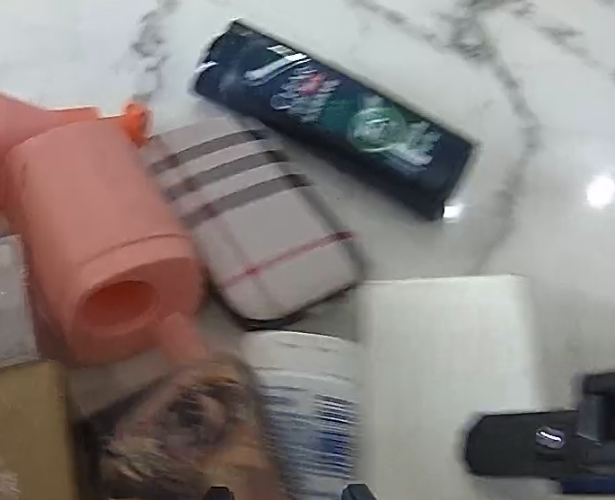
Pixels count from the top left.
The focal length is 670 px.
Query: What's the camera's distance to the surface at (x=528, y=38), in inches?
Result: 16.6 inches
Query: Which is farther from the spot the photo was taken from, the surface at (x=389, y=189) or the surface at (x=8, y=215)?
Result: The surface at (x=389, y=189)
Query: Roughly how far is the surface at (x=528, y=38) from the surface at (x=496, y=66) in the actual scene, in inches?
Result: 2.3 inches
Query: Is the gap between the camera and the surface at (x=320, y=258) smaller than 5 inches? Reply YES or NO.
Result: NO
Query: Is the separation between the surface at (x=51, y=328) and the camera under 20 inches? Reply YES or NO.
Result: YES
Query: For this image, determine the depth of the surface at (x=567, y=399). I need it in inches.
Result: 9.5 inches
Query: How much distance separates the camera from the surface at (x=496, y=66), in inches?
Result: 15.2 inches
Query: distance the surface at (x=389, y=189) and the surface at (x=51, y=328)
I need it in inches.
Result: 6.1 inches
